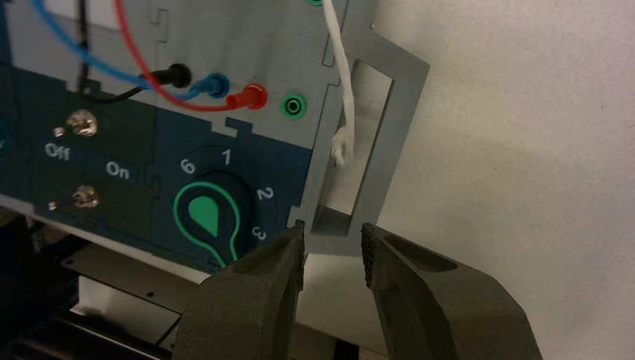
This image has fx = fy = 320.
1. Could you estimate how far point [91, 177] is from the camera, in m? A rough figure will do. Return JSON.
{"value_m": 0.22}
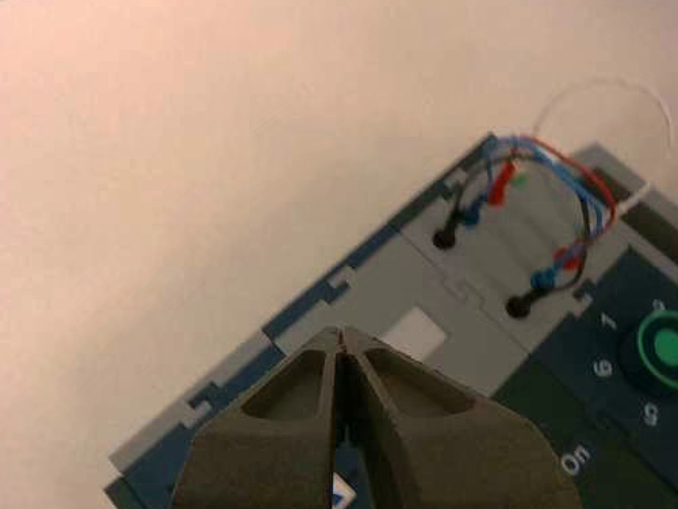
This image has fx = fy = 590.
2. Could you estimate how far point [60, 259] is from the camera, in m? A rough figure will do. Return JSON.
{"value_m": 0.41}
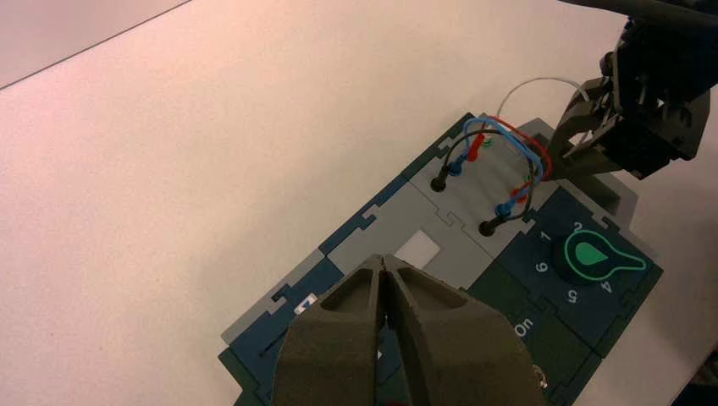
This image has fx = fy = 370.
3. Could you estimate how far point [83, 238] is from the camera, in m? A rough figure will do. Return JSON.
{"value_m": 0.33}
